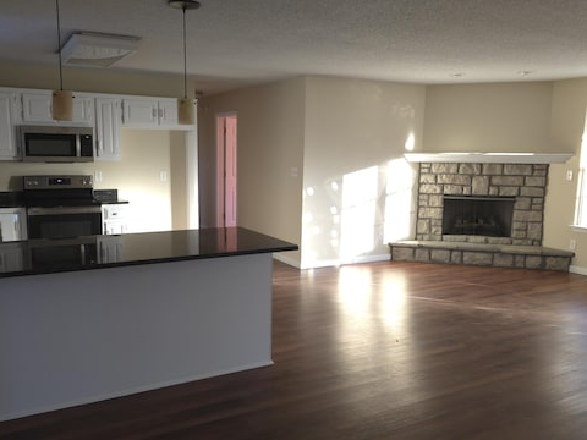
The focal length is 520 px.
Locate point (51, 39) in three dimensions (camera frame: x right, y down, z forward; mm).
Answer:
(-1927, -1439, 4083)

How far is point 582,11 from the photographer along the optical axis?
126 inches

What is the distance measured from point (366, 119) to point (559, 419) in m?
4.43

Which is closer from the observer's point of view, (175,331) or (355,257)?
(175,331)

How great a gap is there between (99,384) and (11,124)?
3407mm

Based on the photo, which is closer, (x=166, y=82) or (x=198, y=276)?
(x=198, y=276)

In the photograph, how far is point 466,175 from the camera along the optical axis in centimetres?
698

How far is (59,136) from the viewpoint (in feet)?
17.5

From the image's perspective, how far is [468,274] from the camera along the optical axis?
629cm

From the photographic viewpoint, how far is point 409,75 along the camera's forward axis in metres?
6.03

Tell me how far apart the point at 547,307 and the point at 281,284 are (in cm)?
262

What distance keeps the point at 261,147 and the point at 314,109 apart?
1216 mm

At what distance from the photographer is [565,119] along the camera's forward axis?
255 inches

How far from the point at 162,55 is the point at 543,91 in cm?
474

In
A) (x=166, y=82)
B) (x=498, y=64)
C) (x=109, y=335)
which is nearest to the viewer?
(x=109, y=335)

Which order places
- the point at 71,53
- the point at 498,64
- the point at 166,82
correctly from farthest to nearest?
the point at 166,82 > the point at 498,64 > the point at 71,53

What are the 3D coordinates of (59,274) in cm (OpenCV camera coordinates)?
(-127, 29, 278)

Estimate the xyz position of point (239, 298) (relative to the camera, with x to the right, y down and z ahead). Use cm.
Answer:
(-35, 51, 333)

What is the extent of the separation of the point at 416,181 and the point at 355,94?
153 cm

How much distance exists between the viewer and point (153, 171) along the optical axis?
6243 mm

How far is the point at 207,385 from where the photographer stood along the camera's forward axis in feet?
10.5

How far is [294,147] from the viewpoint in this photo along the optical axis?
643 centimetres
